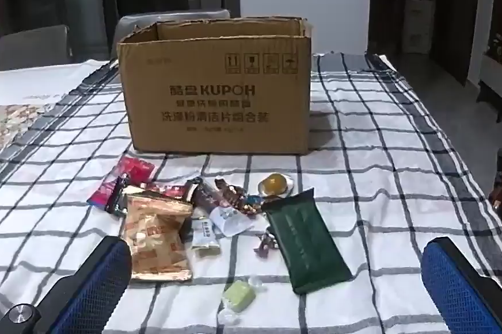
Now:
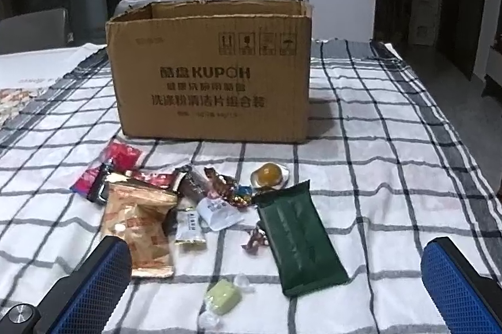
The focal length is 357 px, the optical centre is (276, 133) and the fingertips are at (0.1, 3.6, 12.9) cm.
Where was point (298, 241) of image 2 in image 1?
[305, 244]
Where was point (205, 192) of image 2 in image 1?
[217, 201]
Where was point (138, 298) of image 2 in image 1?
[160, 300]
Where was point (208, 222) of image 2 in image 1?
[221, 229]
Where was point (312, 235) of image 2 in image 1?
[318, 238]
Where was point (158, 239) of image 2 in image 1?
[176, 246]
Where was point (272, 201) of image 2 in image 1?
[279, 208]
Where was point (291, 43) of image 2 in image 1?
[293, 63]
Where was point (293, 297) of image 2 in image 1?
[303, 294]
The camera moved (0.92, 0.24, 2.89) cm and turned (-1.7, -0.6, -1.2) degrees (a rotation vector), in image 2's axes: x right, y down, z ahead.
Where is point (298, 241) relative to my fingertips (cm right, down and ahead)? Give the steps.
Same point in image 1: (305, 244)
Lens distortion: small
Without the rotation = (305, 244) rotated by (1.7, 0.6, 1.2) degrees = (306, 233)
Disparity in x = 306 − 298 = 8 px, too small to triangulate
Estimated depth ≈ 26.5 cm
Right of the camera ≈ 1.7 cm
Down from the camera ≈ 8.3 cm
From the fingertips = (right, down, depth) − fingertips = (1.7, 8.3, 26.5) − (0.1, 3.6, 12.9) = (1.6, 4.7, 13.6) cm
Between the fingers? no
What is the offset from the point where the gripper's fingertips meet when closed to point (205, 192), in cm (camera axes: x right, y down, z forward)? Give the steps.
Same point in image 1: (217, 201)
Lens distortion: small
Without the rotation = (217, 201) rotated by (1.7, 0.6, 1.2) degrees = (220, 189)
Disparity in x = 220 − 205 = 15 px
Pixels from centre = 220 − 276 = -56 px
Depth = (focal length × move right − pixels from centre × move ahead) / disparity = (357 × 0.92 − (-56) × 2.89) / 15 = (328.44 − (-161.84)) / 15 = 490.28 / 15 = 32.7 cm
Right of the camera = (x − centre x) × depth / focal length = (205 − 276) × 32.7 / 357 = -6.5 cm
Down from the camera = (y − centre y) × depth / focal length = (192 − 133) × 32.7 / 357 = 5.4 cm
From the fingertips = (right, down, depth) − fingertips = (-6.5, 5.4, 32.7) − (0.1, 3.6, 12.9) = (-6.6, 1.8, 19.8) cm
Between the fingers? no
